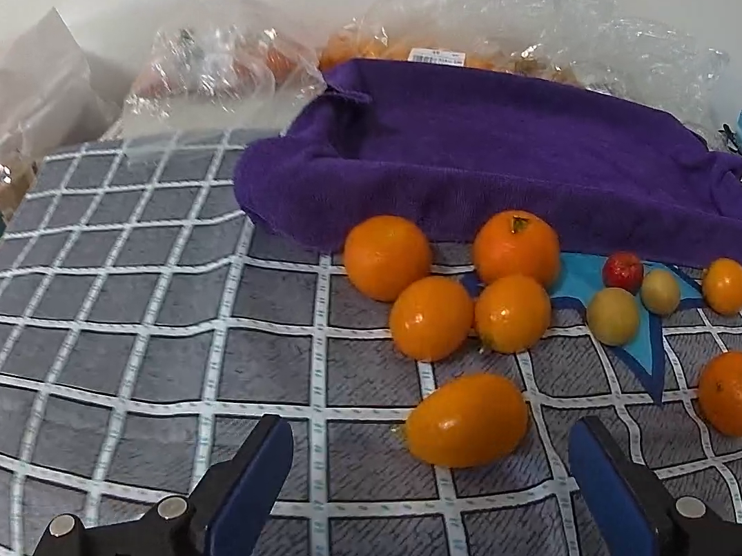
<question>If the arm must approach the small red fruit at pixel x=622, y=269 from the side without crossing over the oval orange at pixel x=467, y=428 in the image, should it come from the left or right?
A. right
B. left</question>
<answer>A. right</answer>
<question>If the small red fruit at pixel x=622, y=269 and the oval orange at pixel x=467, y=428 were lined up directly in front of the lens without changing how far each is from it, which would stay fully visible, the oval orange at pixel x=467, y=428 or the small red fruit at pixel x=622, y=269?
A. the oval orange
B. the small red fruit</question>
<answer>A. the oval orange</answer>
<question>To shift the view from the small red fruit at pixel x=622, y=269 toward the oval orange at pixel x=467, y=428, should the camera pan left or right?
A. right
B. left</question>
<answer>B. left</answer>
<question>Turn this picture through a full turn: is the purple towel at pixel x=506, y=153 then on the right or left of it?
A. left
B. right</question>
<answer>B. right</answer>
